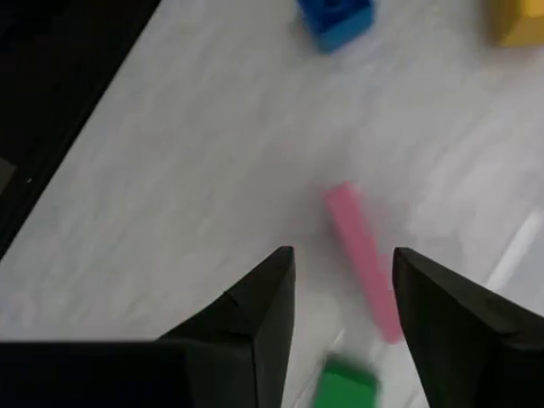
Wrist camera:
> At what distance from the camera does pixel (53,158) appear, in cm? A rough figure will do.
Roughly 23 cm from the viewpoint.
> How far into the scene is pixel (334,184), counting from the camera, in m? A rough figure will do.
The camera is 0.20 m from pixel (334,184).
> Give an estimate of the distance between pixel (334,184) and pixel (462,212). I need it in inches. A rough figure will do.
Looks like 3 in.
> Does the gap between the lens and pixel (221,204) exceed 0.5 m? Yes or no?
no
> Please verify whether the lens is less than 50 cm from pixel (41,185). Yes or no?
yes
